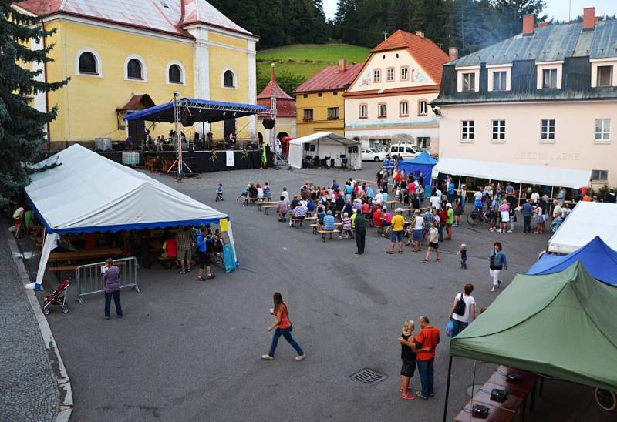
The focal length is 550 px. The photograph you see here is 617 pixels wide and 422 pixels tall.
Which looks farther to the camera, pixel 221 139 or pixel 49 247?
pixel 221 139

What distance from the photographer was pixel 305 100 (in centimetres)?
5550

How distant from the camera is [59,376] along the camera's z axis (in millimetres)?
9328

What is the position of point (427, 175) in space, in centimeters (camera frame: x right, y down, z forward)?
(643, -190, 2989)

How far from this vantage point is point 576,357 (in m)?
6.80

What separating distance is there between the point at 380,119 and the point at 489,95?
641 inches

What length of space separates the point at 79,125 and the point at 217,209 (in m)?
16.9

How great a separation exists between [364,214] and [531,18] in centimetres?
1842

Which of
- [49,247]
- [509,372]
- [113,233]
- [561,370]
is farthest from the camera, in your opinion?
[113,233]

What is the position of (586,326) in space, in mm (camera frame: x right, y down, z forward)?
(3660, 1518, 7285)

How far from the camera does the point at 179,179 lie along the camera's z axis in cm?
3028

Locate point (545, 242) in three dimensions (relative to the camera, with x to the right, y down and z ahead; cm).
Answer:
(873, 118, 2038)

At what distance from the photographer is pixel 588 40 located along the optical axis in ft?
98.5

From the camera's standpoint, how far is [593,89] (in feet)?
94.0

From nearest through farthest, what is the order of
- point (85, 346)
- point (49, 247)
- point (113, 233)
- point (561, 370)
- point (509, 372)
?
point (561, 370), point (509, 372), point (85, 346), point (49, 247), point (113, 233)

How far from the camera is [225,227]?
16.0 metres

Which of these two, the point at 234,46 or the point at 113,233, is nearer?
the point at 113,233

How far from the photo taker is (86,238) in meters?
16.2

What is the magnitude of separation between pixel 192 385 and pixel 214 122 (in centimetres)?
3402

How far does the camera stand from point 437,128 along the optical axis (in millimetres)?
44406

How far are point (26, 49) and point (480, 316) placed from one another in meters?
18.9

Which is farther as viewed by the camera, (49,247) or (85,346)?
(49,247)

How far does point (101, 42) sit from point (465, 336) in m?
35.3
